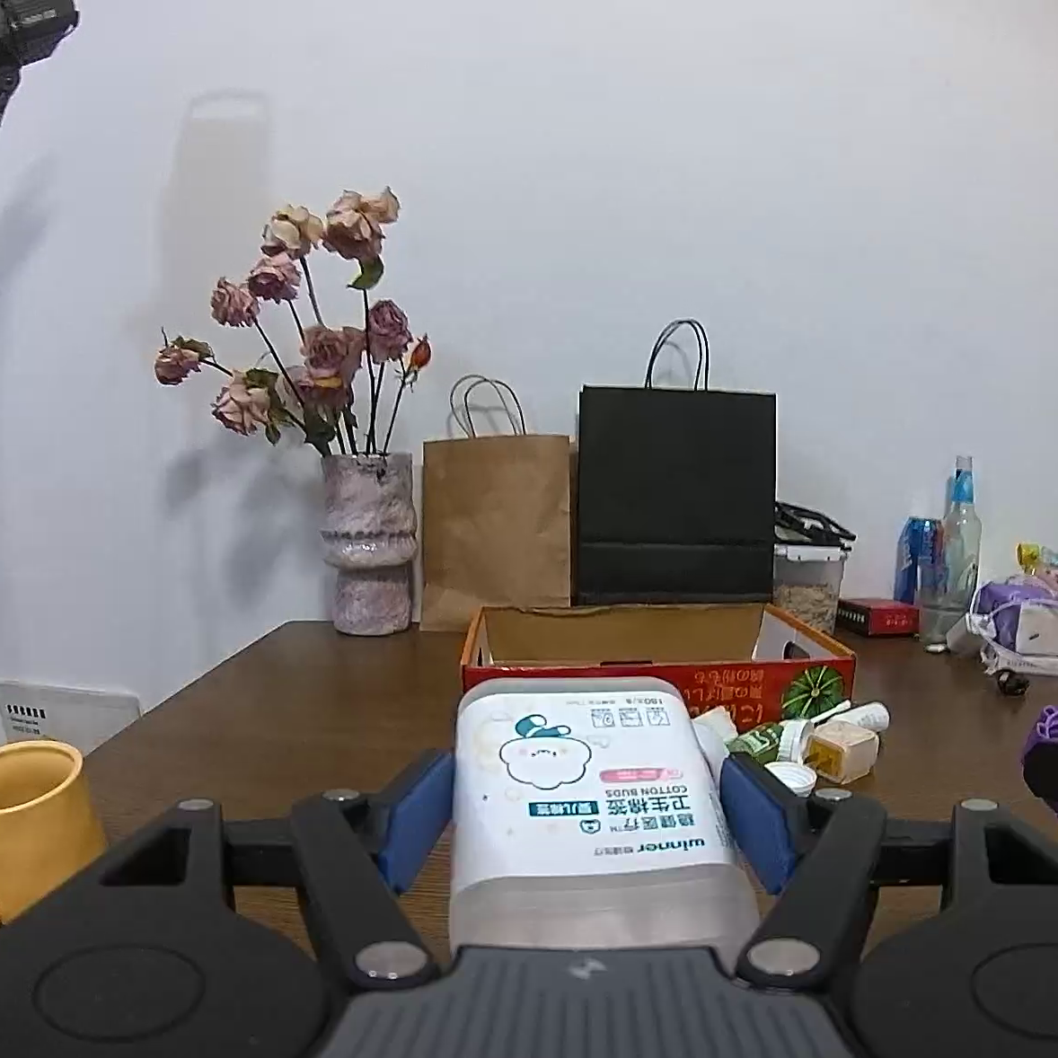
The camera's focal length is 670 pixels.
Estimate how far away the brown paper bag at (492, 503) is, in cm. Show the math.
Actual size ≈ 20.6 cm
Endpoints: (422, 503), (570, 505)
Size in pixels = sqrt((570 - 422)^2 + (505 - 503)^2) = 148 px
Depth = focal length * actual size / size in pixels = 670 * 20.6 / 148 = 93.3 cm
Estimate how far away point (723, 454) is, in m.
0.826
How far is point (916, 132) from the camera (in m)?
0.823
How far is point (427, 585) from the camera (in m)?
0.908
